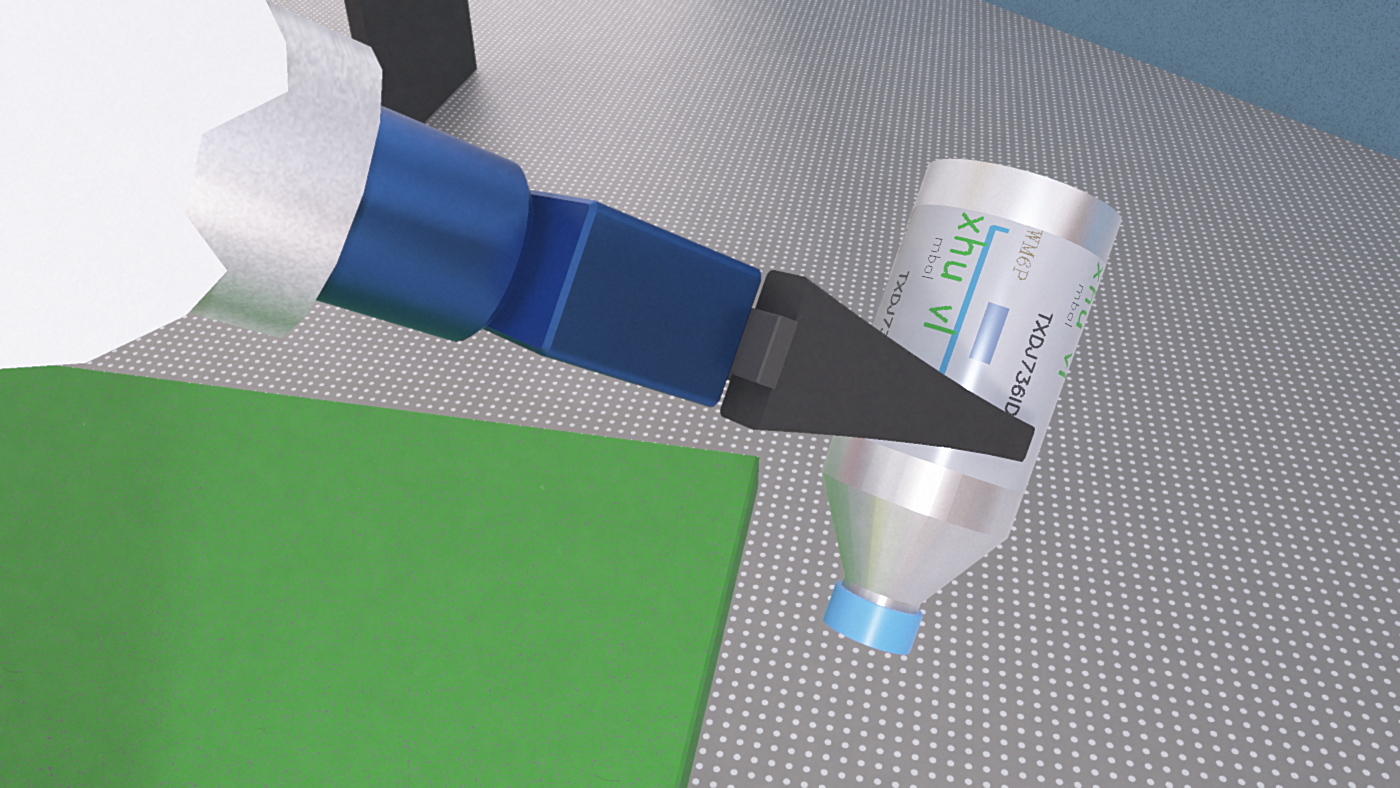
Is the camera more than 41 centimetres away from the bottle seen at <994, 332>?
No
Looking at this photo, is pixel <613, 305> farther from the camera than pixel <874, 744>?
No
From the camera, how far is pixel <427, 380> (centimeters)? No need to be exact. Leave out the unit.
204
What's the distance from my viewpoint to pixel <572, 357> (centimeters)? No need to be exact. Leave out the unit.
23
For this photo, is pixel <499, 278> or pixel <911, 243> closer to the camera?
pixel <499, 278>
